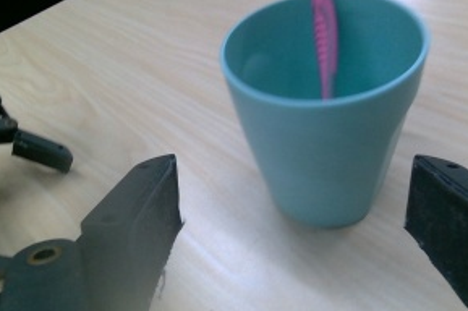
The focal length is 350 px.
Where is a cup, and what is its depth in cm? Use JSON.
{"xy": [324, 123], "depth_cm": 12.7}
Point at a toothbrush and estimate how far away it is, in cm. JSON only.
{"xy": [321, 34], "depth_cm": 18.0}
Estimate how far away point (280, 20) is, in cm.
18.1
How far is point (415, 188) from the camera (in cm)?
9.5
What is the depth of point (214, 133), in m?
0.268
